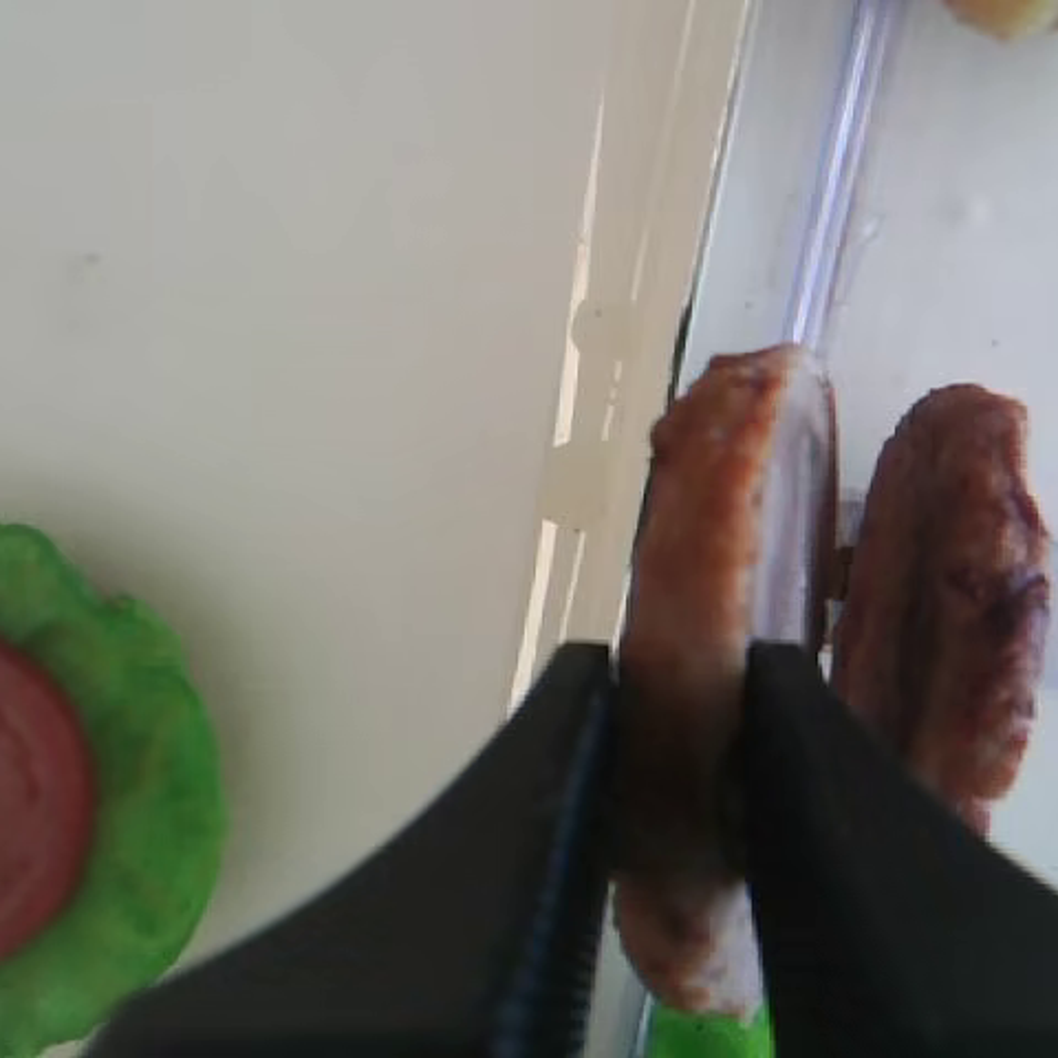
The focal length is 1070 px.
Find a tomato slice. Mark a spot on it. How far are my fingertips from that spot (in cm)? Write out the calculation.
Where the fingertips would meet: pixel (677, 714), depth: about 12.2 cm
Tomato slice: pixel (29, 759), depth: about 22.2 cm
Forward = object depth - fingertip depth = 22.2 - 12.2 = 10.0 cm
Right of the fingertips: about -13.3 cm
Down from the fingertips: about 2.9 cm
Straight-line distance = sqrt(forward^2 + right^2 + down^2) = sqrt(10.0^2 + (-13.3)^2 + 2.9^2) = 16.9 cm
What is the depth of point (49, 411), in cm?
23.9
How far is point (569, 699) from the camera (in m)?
0.10
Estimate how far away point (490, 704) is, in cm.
25.1
